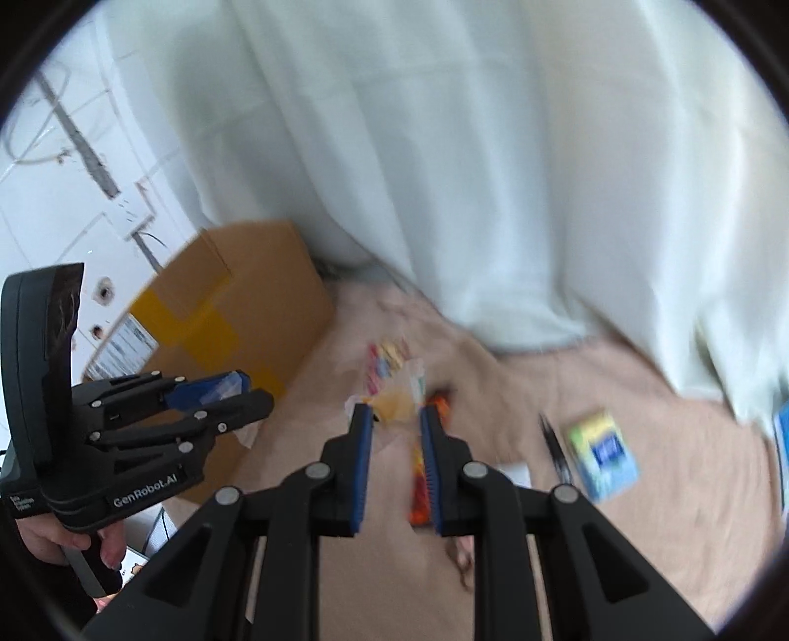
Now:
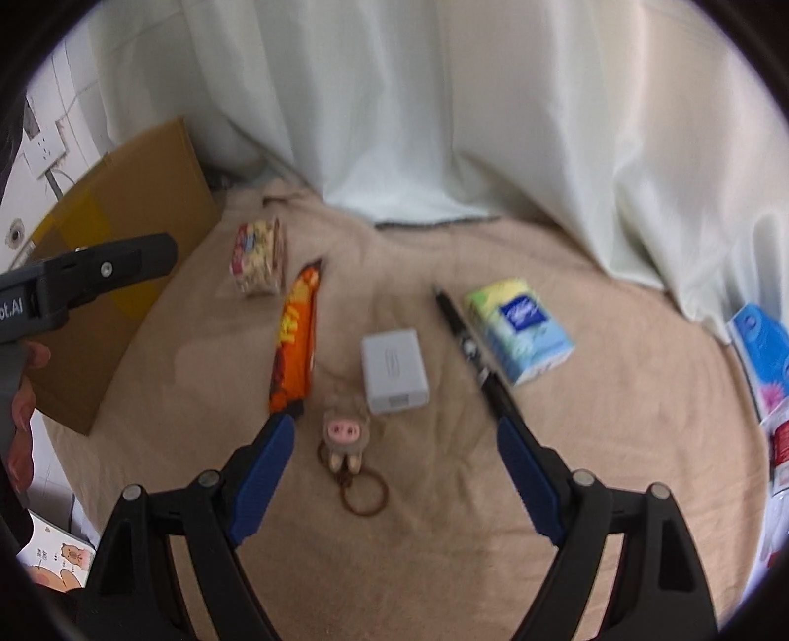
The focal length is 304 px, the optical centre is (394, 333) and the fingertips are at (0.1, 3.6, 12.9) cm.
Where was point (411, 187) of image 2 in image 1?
[521, 308]
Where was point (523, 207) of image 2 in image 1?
[616, 333]
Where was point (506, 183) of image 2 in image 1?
[604, 317]
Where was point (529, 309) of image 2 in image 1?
[612, 447]
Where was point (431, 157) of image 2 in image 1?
[540, 281]
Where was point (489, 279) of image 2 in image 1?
[585, 409]
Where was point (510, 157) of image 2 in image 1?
[613, 306]
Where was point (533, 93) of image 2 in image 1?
[638, 259]
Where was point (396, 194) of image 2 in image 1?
[507, 314]
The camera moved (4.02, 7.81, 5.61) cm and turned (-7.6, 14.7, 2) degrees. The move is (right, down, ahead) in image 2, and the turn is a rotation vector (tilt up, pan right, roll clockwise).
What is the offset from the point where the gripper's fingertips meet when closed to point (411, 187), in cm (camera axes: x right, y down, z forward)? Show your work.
Same point in image 1: (521, 308)
Lens distortion: too large to triangulate
Estimated depth ~ 30.6 cm
Right of the camera ~ 1.9 cm
Down from the camera ~ -16.1 cm
Offset = (right, down, depth) - fingertips = (1.9, -16.1, 30.6) - (0.1, 3.6, 12.9) = (1.8, -19.7, 17.7) cm
Would the fingertips close on that exact spot? no
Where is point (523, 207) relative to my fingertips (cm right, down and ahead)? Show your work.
Same point in image 1: (616, 333)
Lens distortion: too large to triangulate
Estimated depth ~ 26.8 cm
Right of the camera ~ 13.1 cm
Down from the camera ~ -12.7 cm
Offset = (right, down, depth) - fingertips = (13.1, -12.7, 26.8) - (0.1, 3.6, 12.9) = (13.0, -16.3, 13.9) cm
Would the fingertips close on that exact spot? no
